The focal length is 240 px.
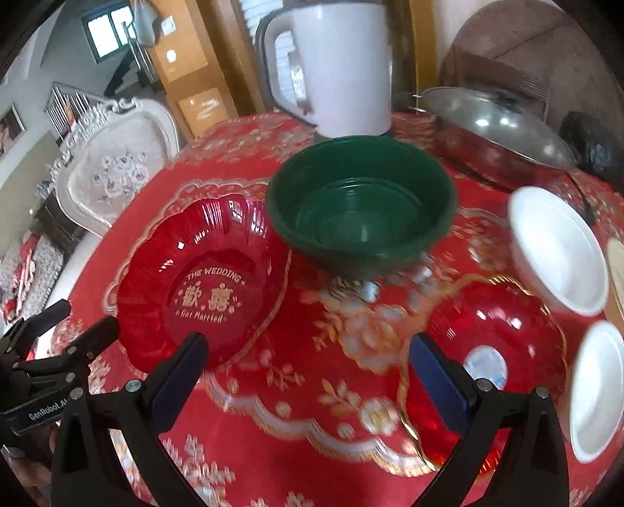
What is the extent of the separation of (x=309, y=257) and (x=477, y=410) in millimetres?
152

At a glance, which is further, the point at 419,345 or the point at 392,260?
the point at 392,260

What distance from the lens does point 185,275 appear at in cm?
25.4

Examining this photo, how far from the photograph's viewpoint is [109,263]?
1.025ft

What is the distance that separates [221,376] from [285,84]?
36.1 cm

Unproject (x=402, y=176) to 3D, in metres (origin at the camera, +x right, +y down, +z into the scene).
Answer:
(0.106, -0.101, 0.248)

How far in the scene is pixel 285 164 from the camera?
0.23m

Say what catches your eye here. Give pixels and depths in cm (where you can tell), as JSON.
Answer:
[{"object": "green bowl", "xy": [363, 207], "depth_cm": 26.2}, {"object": "lidded steel pot", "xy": [495, 129]}, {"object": "sticker", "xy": [488, 351], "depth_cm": 14.8}, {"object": "white kettle", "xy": [339, 66], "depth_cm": 23.2}]

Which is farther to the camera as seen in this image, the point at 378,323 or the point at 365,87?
the point at 365,87

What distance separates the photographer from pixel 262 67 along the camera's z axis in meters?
0.23

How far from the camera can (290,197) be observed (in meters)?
0.23

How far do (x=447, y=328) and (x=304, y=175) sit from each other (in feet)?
0.67

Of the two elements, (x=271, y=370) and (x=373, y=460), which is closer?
(x=373, y=460)

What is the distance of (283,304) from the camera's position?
0.701 feet

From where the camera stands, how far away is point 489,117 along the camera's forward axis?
268 mm

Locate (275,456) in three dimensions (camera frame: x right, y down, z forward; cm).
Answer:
(-2.6, 14.7, 13.9)

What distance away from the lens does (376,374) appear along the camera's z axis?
164mm

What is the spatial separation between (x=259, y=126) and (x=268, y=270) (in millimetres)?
397
